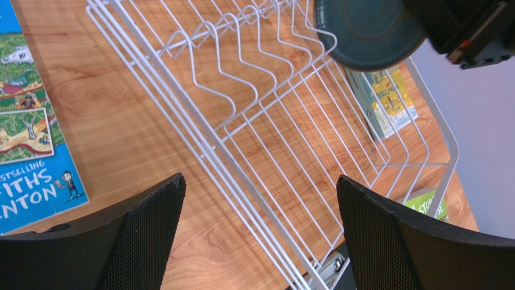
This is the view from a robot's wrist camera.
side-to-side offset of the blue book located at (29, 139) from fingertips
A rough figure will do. 0.17m to the left
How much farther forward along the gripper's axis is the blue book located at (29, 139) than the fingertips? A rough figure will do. 0.05m
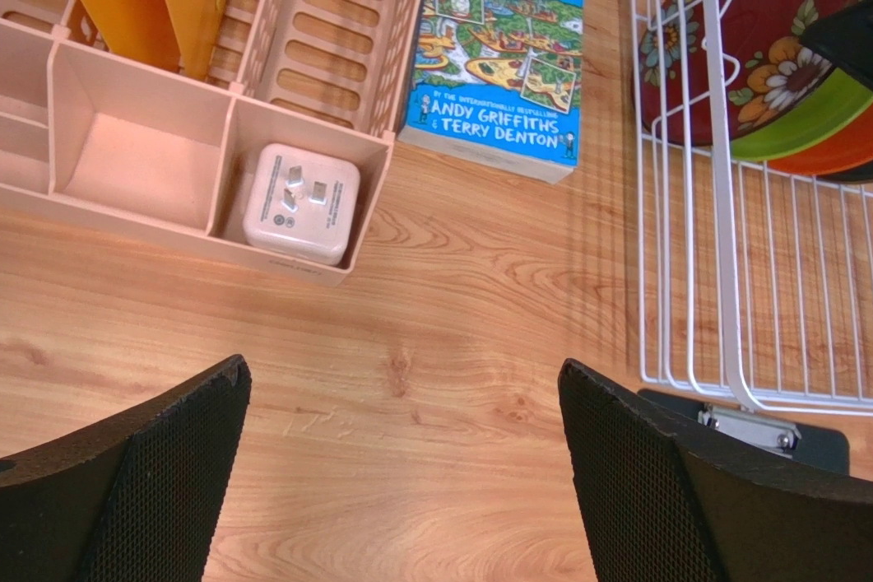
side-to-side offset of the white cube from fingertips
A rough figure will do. 0.06m to the left
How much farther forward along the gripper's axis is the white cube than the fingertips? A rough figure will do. 0.15m
